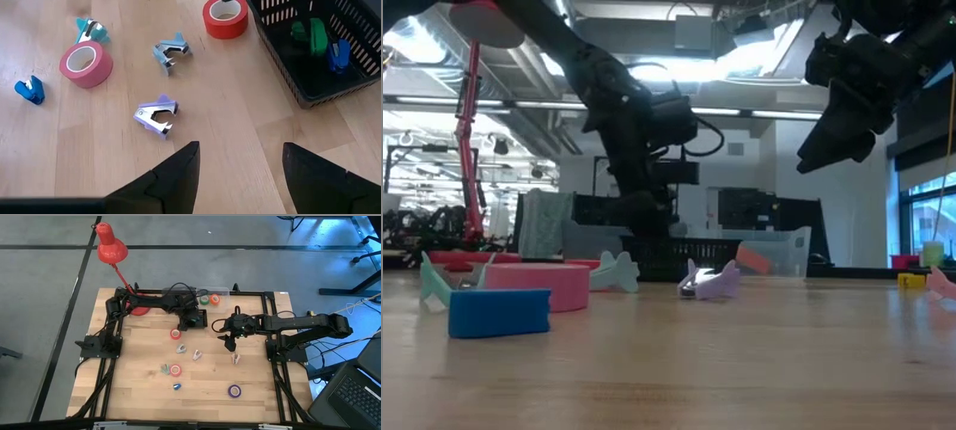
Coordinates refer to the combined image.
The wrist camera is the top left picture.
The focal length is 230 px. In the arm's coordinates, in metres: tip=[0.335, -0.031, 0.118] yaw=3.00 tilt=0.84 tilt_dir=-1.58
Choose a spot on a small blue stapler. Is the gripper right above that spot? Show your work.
Small blue stapler: pixel (31, 89)
Spot straight below the gripper: (252, 192)
Offset right in the image ≈ -0.284 m
Offset up in the image ≈ 0.132 m
Image right, in the arm's axes = (cos(yaw), sin(yaw)) = (cos(3.00), sin(3.00)) = (-0.990, 0.141)
Image up, in the arm's axes = (-sin(yaw), cos(yaw)) = (-0.141, -0.990)
Move = offset right · image right + offset up · image up = -0.284 · (-0.990, 0.141) + 0.132 · (-0.141, -0.990) = (0.263, -0.171) m
Goal = tip + move = (0.335, -0.031) + (0.263, -0.171) = (0.598, -0.202) m
Length of the move = √(0.263² + (-0.171)²) = 0.314 m
Lined up (within 0.02 m)? 0.314 ≥ 0.02, so no
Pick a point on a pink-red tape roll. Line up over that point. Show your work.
Pink-red tape roll: pixel (86, 63)
Spot straight below the gripper: (252, 192)
Offset right in the image ≈ -0.218 m
Offset up in the image ≈ 0.172 m
Image right, in the arm's axes = (cos(yaw), sin(yaw)) = (cos(3.00), sin(3.00)) = (-0.990, 0.141)
Image up, in the arm's axes = (-sin(yaw), cos(yaw)) = (-0.141, -0.990)
Move = offset right · image right + offset up · image up = -0.218 · (-0.990, 0.141) + 0.172 · (-0.141, -0.990) = (0.192, -0.201) m
Goal = tip + move = (0.335, -0.031) + (0.192, -0.201) = (0.527, -0.232) m
Length of the move = √(0.192² + (-0.201)²) = 0.278 m
Already lined up (within 0.02 m)? 0.278 ≥ 0.02, so no
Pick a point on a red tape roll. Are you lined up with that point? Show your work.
Red tape roll: pixel (226, 17)
Spot straight below the gripper: (252, 192)
Offset right in the image ≈ -0.023 m
Offset up in the image ≈ 0.238 m
Image right, in the arm's axes = (cos(yaw), sin(yaw)) = (cos(3.00), sin(3.00)) = (-0.990, 0.141)
Image up, in the arm's axes = (-sin(yaw), cos(yaw)) = (-0.141, -0.990)
Move = offset right · image right + offset up · image up = -0.023 · (-0.990, 0.141) + 0.238 · (-0.141, -0.990) = (-0.011, -0.239) m
Goal = tip + move = (0.335, -0.031) + (-0.011, -0.239) = (0.324, -0.270) m
Length of the move = √((-0.011)² + (-0.239)²) = 0.239 m
Lined up (within 0.02 m)? 0.239 ≥ 0.02, so no
